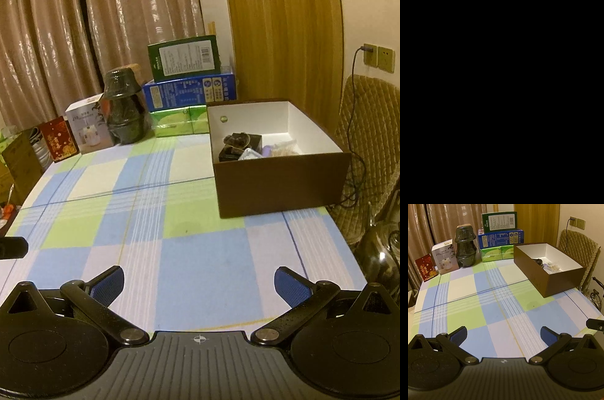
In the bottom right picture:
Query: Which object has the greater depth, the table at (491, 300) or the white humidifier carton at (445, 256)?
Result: white humidifier carton
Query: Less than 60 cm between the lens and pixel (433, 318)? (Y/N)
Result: Y
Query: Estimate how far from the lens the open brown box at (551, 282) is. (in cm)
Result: 40.4
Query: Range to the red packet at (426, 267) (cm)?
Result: 53.6
